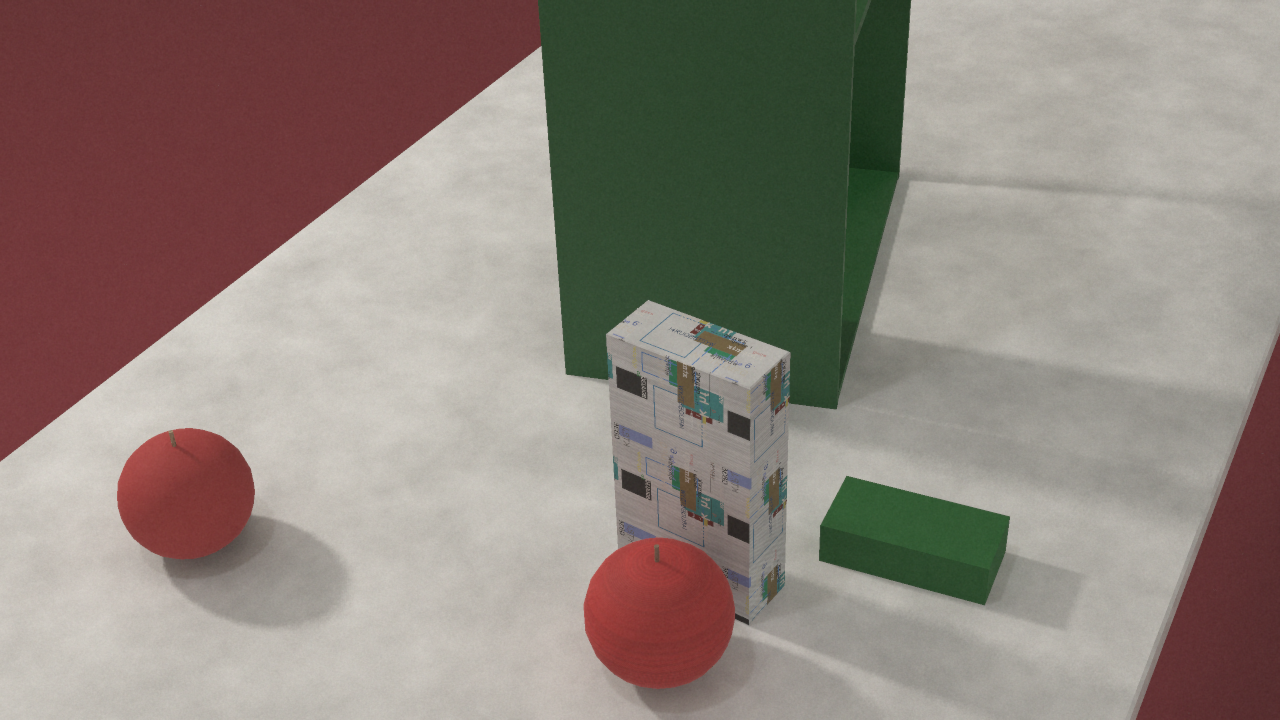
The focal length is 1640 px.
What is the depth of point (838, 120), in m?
0.932
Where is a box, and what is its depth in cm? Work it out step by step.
Position in the image: (702, 445)
Opposite edges: (613, 460), (787, 464)
Span in pixels = sqrt((787 - 613)^2 + (464 - 460)^2) = 174 px
True span ≈ 9.6 cm
Distance from the camera = focal length * true span / span in pixels = 1640 * 9.6 / 174 = 90.5 cm
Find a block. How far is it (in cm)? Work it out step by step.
Position in the image: (914, 539)
Opposite edges: (825, 515), (1001, 562)
Span in pixels = sqrt((1001 - 825)^2 + (562 - 515)^2) = 182 px
True span ≈ 10.0 cm
Distance from the camera = focal length * true span / span in pixels = 1640 * 10.0 / 182 = 90.1 cm
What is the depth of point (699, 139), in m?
0.962
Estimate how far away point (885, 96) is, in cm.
124.9
